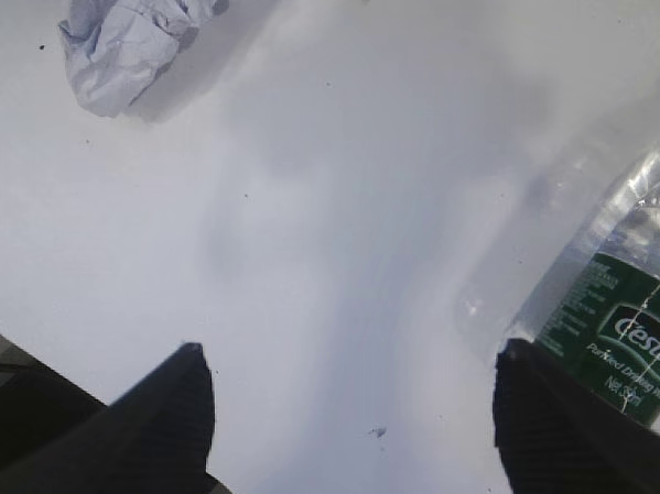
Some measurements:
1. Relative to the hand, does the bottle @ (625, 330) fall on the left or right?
right
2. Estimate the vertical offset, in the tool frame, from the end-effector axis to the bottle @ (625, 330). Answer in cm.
down by 5.4 centimeters
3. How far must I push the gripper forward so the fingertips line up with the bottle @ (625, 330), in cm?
around 8.9 centimeters
